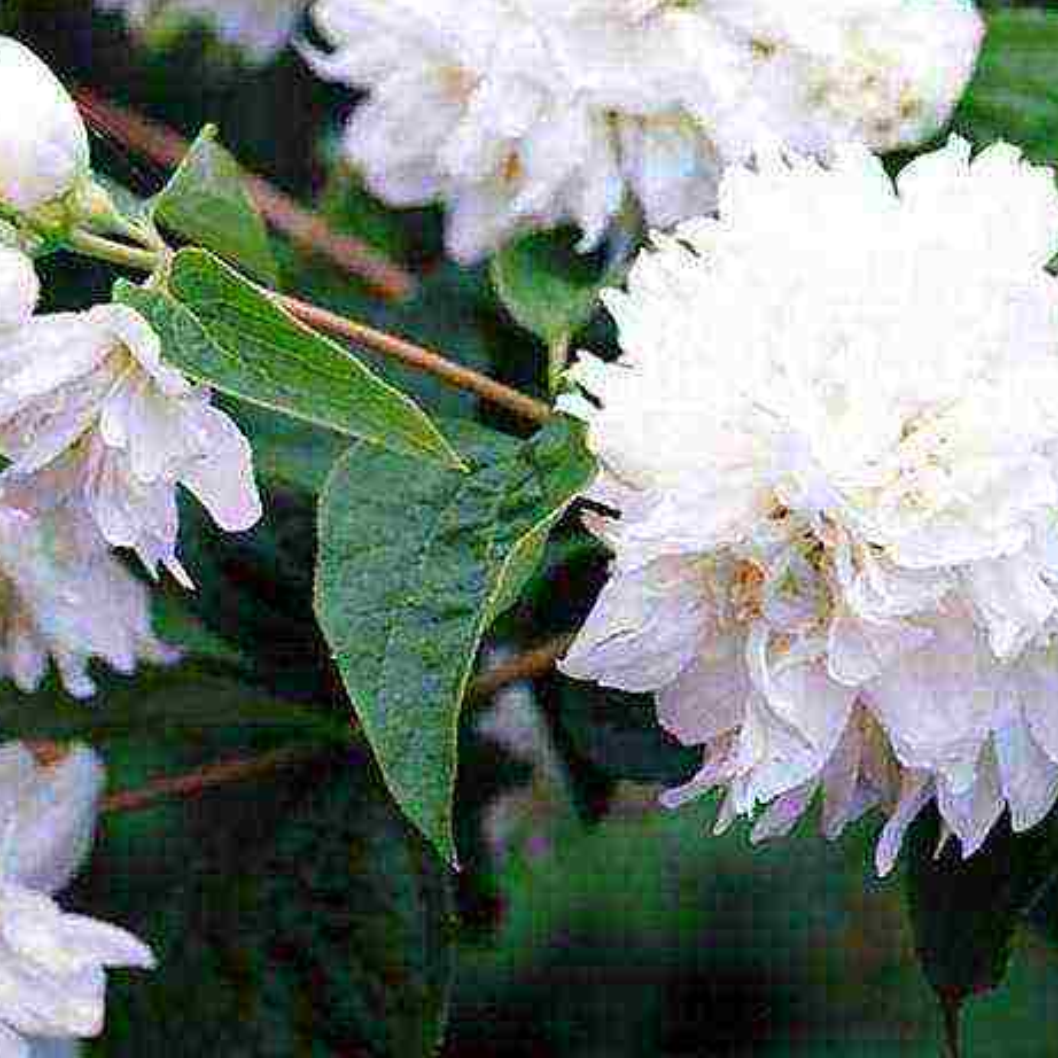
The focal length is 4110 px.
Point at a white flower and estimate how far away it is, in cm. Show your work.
Position in the image: (831, 457)
Opposite edges: (726, 815), (951, 141)
Size in pixels = sqrt((951 - 726)^2 + (815 - 141)^2) = 711 px
Real size: about 7.4 cm
Depth = focal length * real size / size in pixels = 4110 * 7.4 / 711 = 42.8 cm
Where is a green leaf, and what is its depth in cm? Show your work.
Position in the image: (432, 588)
Opposite edges: (395, 799), (478, 428)
Size in pixels = sqrt((478 - 395)^2 + (799 - 428)^2) = 380 px
Real size: about 4.1 cm
Depth = focal length * real size / size in pixels = 4110 * 4.1 / 380 = 44.3 cm
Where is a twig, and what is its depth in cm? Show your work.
Position in the image: (308, 751)
Opposite edges: (106, 811), (570, 641)
Size in pixels = sqrt((570 - 106)^2 + (811 - 641)^2) = 494 px
Real size: about 6.6 cm
Depth = focal length * real size / size in pixels = 4110 * 6.6 / 494 = 54.9 cm
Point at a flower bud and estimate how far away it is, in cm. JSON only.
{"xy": [14, 122], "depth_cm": 43.3}
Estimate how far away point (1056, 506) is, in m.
0.424
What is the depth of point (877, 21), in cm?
49.6
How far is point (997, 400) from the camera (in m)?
0.425
